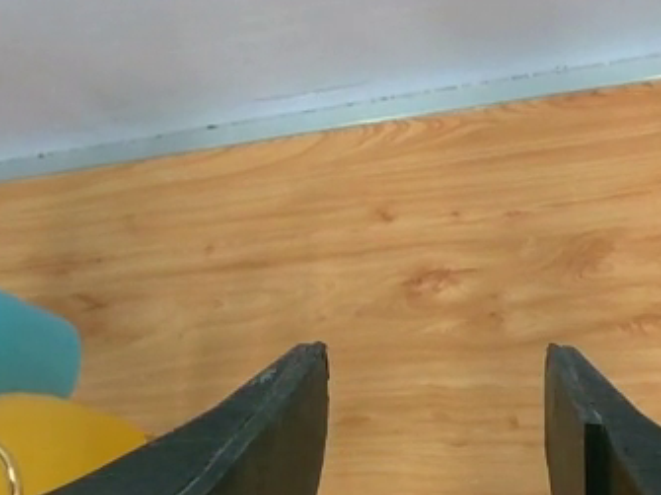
The depth of the surface at column 403, row 348 is 0.607 meters.
In this photo, of the surface at column 389, row 182 and the surface at column 202, row 456, the one closer to the camera is the surface at column 202, row 456.
From the look of it, the surface at column 214, row 235 is 0.716 meters from the camera.
A straight line from the surface at column 202, row 456 to the surface at column 214, row 235 would be 0.626 meters long.
Of the two, the surface at column 523, row 385 and the surface at column 235, row 426, the one nearest the camera is the surface at column 235, row 426.
The surface at column 338, row 397 sits 0.610 meters from the camera.
